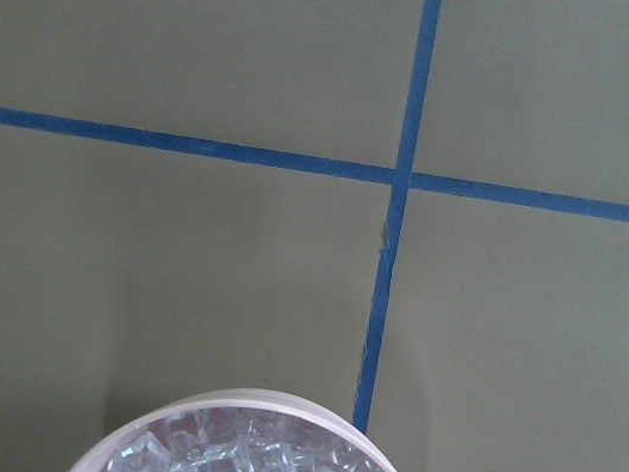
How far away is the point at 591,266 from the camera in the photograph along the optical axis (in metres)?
0.343

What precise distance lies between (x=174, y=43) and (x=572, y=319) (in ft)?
0.984

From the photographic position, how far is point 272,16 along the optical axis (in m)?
0.339

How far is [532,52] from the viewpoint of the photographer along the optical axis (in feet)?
1.101

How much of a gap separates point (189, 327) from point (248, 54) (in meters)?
0.174

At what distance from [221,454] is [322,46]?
0.801ft

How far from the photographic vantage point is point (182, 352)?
0.353m

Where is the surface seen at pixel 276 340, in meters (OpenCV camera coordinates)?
(-0.024, 0.067, 0.351)

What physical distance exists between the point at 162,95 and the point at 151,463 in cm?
21.5

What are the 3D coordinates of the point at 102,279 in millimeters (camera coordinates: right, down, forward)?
(-135, 28, 352)

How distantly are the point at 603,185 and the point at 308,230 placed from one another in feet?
0.600

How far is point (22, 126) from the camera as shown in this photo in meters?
0.347

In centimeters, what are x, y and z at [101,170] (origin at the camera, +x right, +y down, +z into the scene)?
(-13.4, -4.1, 34.8)

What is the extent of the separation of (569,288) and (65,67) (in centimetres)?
34.2

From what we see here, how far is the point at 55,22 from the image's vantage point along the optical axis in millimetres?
343

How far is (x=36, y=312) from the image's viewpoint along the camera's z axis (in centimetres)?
35.4

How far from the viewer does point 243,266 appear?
1.146ft

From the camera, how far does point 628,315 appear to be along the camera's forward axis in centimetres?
34.5
